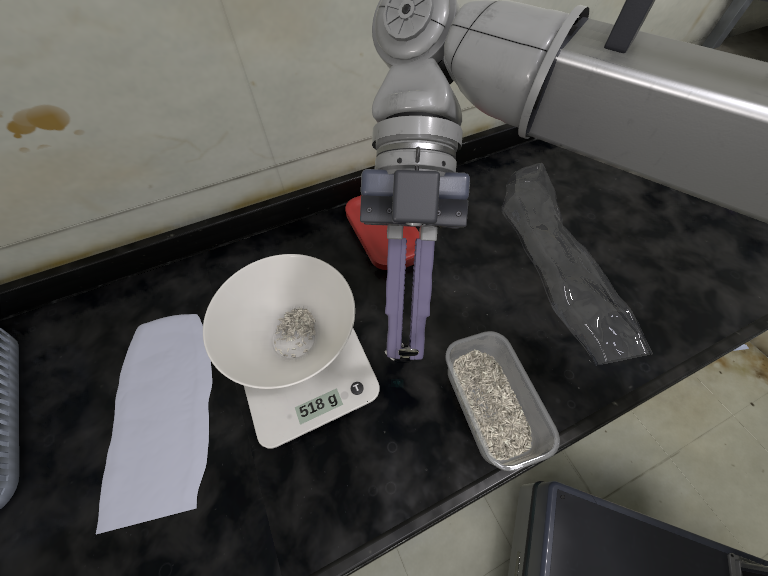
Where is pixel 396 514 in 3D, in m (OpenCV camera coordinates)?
(0.015, 0.270, 0.414)

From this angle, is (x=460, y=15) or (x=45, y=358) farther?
(x=45, y=358)

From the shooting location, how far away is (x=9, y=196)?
1.457 ft

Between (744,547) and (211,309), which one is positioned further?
(744,547)

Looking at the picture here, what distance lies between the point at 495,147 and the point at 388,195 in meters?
0.58

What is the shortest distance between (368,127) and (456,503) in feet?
1.88

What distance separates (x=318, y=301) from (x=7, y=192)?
411mm

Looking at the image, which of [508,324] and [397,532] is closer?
[397,532]

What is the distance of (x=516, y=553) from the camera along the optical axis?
0.92 meters

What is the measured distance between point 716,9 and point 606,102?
91.8 centimetres

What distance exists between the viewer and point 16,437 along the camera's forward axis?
45.8 centimetres

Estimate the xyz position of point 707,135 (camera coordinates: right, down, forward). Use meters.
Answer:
(0.172, -0.081, 0.185)

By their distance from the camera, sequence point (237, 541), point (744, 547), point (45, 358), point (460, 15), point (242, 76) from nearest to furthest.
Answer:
point (460, 15) < point (237, 541) < point (242, 76) < point (45, 358) < point (744, 547)

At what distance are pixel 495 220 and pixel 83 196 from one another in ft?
2.13

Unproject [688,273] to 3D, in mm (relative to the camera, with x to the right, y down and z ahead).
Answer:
(516, -25, 589)

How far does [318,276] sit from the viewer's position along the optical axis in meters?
0.49

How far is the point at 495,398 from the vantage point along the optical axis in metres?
0.47

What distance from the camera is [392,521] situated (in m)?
0.41

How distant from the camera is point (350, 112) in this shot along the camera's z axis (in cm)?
55.7

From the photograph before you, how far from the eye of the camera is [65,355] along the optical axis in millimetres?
522

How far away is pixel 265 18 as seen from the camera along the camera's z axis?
1.359ft

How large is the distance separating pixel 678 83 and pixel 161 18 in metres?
0.47

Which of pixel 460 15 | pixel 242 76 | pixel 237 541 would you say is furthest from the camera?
pixel 242 76
